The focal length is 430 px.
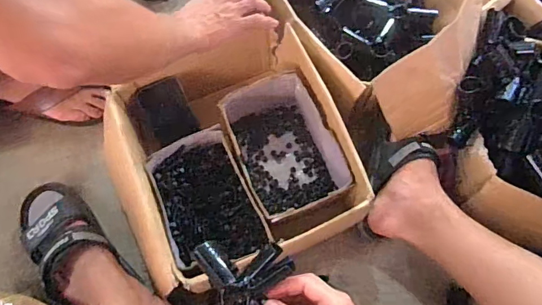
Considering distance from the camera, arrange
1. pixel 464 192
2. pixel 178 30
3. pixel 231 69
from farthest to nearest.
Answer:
pixel 231 69 → pixel 464 192 → pixel 178 30

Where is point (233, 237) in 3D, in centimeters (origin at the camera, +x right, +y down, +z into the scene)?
(-5.6, 12.6, 63.1)

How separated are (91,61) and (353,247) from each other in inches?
19.47

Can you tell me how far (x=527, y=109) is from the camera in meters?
0.599

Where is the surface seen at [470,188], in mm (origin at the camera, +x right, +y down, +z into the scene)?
(305, 55, 652)

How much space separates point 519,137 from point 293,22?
374 mm

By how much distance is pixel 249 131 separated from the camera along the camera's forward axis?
0.739m

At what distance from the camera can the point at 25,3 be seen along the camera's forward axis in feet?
0.996

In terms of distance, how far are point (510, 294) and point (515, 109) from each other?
0.254m

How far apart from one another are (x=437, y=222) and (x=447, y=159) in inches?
5.74

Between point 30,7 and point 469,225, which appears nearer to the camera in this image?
point 30,7

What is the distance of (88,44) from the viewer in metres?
0.345

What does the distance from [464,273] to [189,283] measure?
1.216 ft

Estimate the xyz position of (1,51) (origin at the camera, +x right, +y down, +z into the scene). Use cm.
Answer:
(-20.2, -7.6, 32.0)

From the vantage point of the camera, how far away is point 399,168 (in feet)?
2.151

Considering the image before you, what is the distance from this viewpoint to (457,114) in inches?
25.76

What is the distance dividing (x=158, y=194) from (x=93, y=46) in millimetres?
304

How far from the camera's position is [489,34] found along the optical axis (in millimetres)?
673

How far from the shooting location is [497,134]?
616 mm

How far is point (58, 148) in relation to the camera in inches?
30.01

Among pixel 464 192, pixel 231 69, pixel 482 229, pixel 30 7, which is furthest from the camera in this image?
pixel 231 69

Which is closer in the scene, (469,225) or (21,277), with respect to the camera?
(469,225)
